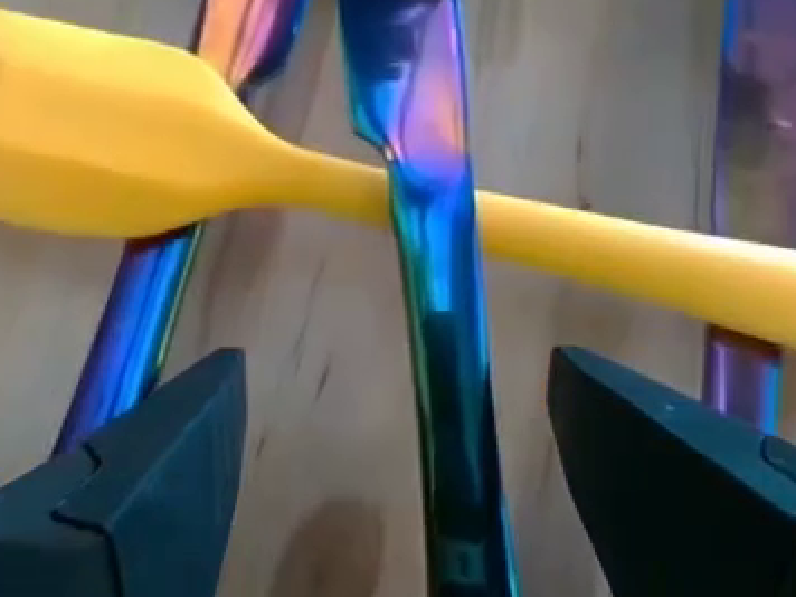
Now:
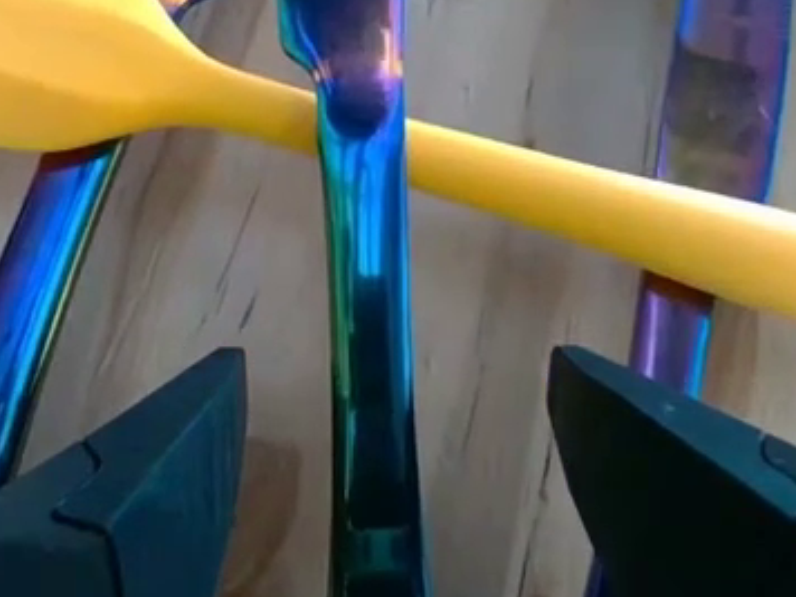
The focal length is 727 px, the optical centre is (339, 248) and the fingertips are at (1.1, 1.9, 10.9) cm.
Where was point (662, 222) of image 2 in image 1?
[714, 274]
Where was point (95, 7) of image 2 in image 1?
[169, 97]
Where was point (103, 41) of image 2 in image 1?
[179, 128]
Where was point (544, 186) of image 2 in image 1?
[598, 245]
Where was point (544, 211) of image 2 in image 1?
[600, 269]
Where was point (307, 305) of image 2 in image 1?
[382, 365]
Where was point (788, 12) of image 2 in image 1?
out of view
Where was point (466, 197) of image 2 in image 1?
[524, 259]
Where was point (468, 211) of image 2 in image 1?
[527, 273]
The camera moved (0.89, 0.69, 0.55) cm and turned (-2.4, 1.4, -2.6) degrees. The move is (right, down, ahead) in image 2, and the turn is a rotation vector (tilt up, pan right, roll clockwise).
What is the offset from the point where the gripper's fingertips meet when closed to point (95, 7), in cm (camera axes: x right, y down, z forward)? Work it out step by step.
Same point in image 1: (169, 97)
Lens distortion: small
Without the rotation = (169, 97) rotated by (2.4, -1.4, 2.6) degrees = (156, 56)
Disparity in x = 156 - 95 = 61 px
Pixels from centre = 156 - 339 = -183 px
Depth = (focal length * move right - pixels from centre * move ahead) / disparity = (727 * 0.89 - (-183) * 0.55) / 61 = (647.03 - (-100.65)) / 61 = 747.68 / 61 = 12.3 cm
Right of the camera = (x - centre x) * depth / focal length = (95 - 339) * 12.3 / 727 = -4.1 cm
Down from the camera = (y - centre y) * depth / focal length = (7 - 248) * 12.3 / 727 = -4.1 cm
From the fingertips = (right, down, depth) - fingertips = (-4.1, -4.1, 12.3) - (1.1, 1.9, 10.9) = (-5.2, -6.0, 1.4) cm
Between the fingers? no
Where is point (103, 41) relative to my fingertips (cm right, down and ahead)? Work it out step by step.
Same point in image 1: (179, 128)
Lens distortion: small
Without the rotation = (179, 128) rotated by (2.4, -1.4, 2.6) degrees = (165, 88)
Disparity in x = 165 - 103 = 62 px
Pixels from centre = 165 - 339 = -174 px
Depth = (focal length * move right - pixels from centre * move ahead) / disparity = (727 * 0.89 - (-174) * 0.55) / 62 = (647.03 - (-95.7)) / 62 = 742.73 / 62 = 12.0 cm
Right of the camera = (x - centre x) * depth / focal length = (103 - 339) * 12.0 / 727 = -3.9 cm
Down from the camera = (y - centre y) * depth / focal length = (41 - 248) * 12.0 / 727 = -3.4 cm
From the fingertips = (right, down, depth) - fingertips = (-3.9, -3.4, 12.0) - (1.1, 1.9, 10.9) = (-5.0, -5.3, 1.1) cm
Between the fingers? no
